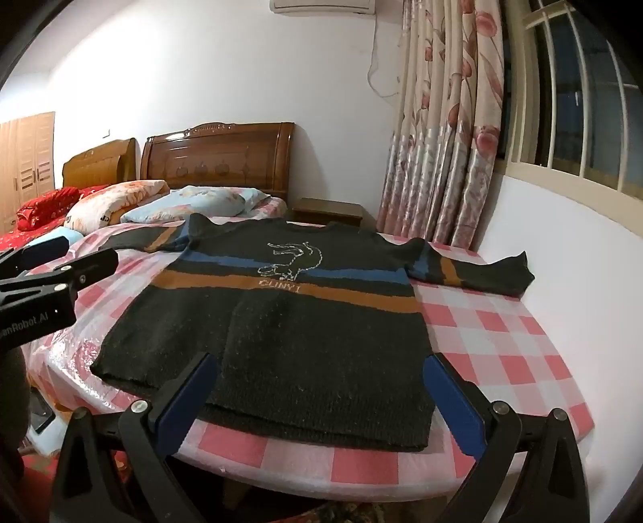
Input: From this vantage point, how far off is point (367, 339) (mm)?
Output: 286 mm
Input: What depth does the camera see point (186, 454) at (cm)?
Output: 14.9 cm
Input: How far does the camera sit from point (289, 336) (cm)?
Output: 27.8 cm
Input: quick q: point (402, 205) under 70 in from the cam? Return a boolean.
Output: true
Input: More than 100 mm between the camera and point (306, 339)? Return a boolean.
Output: true
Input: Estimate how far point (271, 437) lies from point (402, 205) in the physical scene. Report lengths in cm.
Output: 132.1 cm
